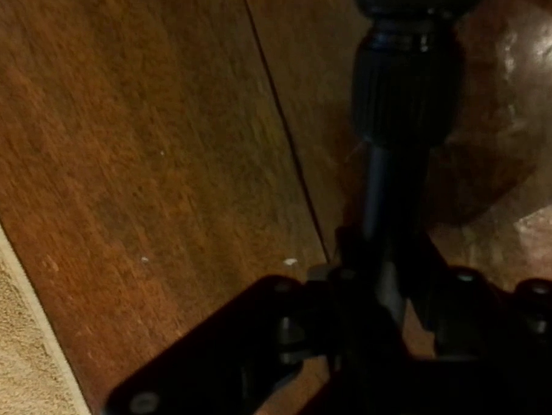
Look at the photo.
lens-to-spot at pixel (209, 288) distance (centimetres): 21.0
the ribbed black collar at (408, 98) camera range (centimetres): 11.9
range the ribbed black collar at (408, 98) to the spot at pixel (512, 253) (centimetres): 8.0
